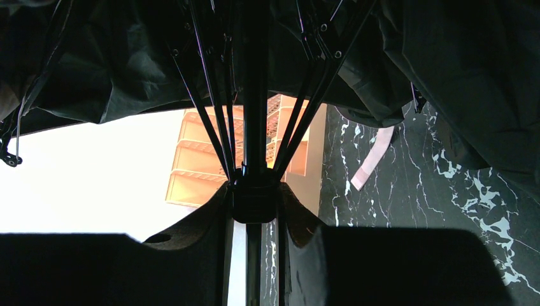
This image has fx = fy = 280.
Range to pixel (523, 240)?
A) 0.274 m B) 0.426 m C) 0.176 m
A
For my depth test, please say which of pixel (26, 228) and pixel (125, 166) is the farther object.
A) pixel (26, 228) B) pixel (125, 166)
B
If you measured from the camera, would pixel (214, 208) or pixel (505, 194) be closer?
A) pixel (505, 194) B) pixel (214, 208)
B
How far from the camera would you say pixel (264, 175) is?
A) 0.130 m B) 0.086 m
A
how far away is pixel (124, 256) from the camera in this shot
A) 0.038 m B) 0.064 m C) 0.023 m
A
Find the real distance, not the image one, between pixel (125, 166) and pixel (523, 240).
A) 1.465 m B) 0.797 m
B
